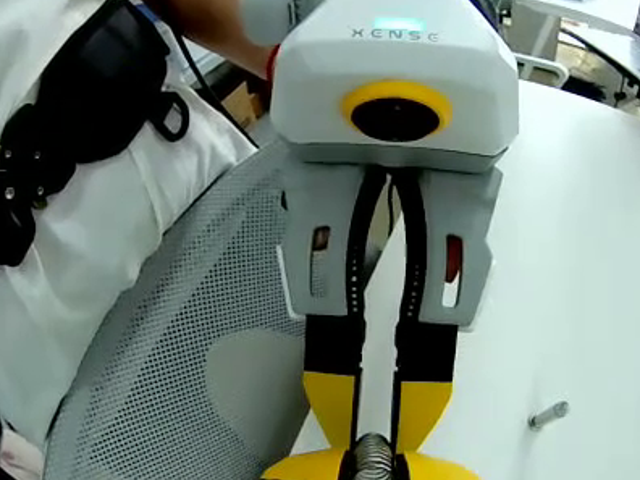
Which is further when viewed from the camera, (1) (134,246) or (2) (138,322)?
(2) (138,322)

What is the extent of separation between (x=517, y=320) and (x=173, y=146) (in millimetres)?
311

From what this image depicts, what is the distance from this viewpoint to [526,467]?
18.6cm

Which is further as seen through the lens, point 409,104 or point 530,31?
point 530,31

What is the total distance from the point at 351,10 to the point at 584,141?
20.64 inches

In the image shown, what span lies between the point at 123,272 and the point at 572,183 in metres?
0.482

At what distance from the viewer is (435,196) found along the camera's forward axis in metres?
0.119

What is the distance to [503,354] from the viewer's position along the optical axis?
9.83 inches

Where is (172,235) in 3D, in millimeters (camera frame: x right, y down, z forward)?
(-111, -6, 242)

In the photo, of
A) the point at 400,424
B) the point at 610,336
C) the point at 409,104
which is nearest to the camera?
the point at 409,104

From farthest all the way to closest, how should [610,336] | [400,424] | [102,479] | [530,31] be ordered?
[530,31], [610,336], [102,479], [400,424]

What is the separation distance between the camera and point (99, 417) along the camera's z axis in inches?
7.12

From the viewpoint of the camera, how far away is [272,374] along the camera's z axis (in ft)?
0.942

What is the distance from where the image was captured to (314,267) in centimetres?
12.6

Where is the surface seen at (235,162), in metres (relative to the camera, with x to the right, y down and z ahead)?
(-0.072, -0.067, 0.281)

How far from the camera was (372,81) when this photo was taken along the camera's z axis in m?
0.073

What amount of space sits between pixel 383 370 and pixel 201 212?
0.645 feet

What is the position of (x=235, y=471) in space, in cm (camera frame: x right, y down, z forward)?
(-8.1, 19.4, 24.1)

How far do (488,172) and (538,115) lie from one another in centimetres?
48.4

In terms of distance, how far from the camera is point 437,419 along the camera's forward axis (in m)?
0.110

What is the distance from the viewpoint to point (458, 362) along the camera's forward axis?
0.257 metres

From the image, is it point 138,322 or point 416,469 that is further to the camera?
point 138,322

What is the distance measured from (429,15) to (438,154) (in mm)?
49
